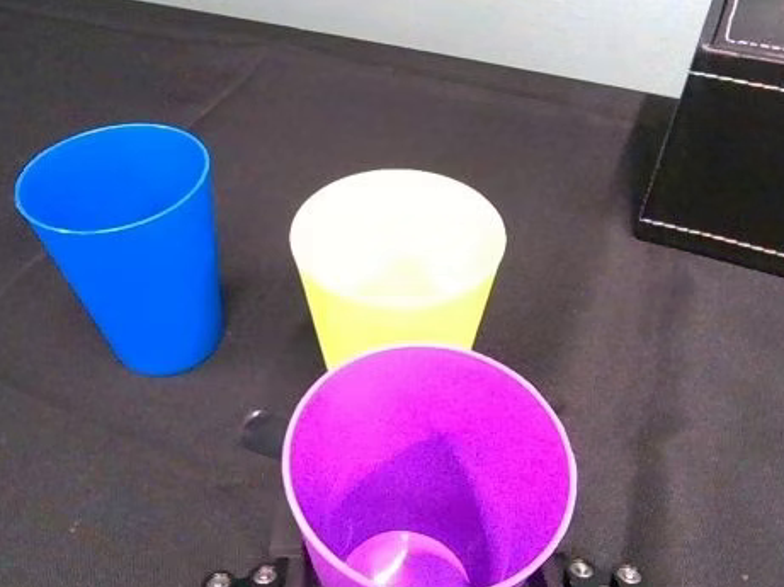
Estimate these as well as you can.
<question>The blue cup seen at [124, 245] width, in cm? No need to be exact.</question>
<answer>Around 5 cm, I'd say.</answer>
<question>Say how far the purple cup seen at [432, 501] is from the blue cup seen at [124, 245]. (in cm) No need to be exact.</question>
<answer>Roughly 12 cm in a straight line.</answer>
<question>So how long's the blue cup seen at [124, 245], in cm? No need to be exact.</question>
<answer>It measures roughly 9 cm.</answer>
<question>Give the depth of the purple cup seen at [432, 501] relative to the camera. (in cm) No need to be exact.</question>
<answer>Roughly 19 cm from the viewpoint.</answer>
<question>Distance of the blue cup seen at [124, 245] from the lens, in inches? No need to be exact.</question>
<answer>8 in or so.</answer>
